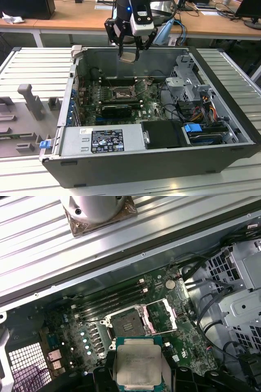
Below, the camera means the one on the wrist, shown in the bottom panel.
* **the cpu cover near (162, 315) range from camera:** 33.5 cm
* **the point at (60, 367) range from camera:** 30.4 cm
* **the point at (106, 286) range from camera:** 32.9 cm
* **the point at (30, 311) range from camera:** 25.9 cm
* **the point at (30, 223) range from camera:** 37.8 cm
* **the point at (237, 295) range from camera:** 25.4 cm
